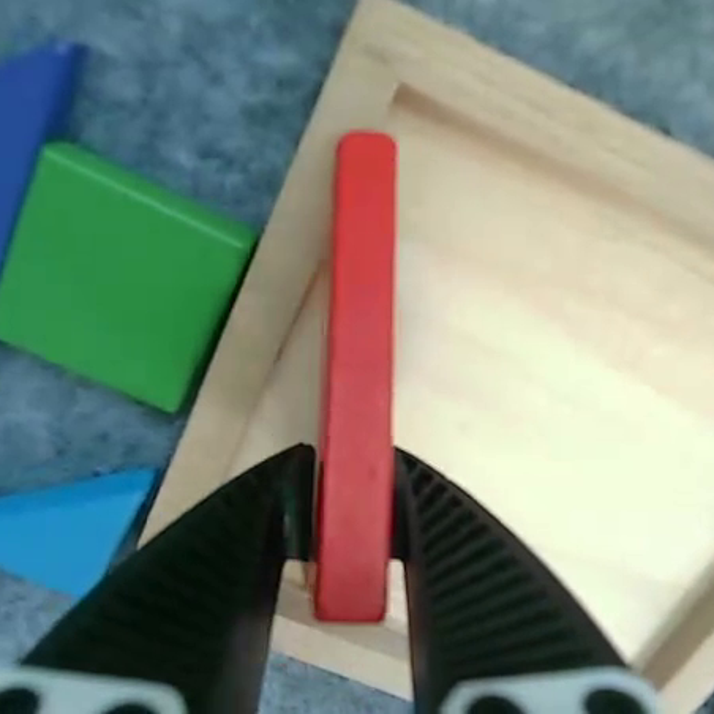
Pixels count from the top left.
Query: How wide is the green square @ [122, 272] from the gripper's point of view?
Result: Roughly 0.036 metres
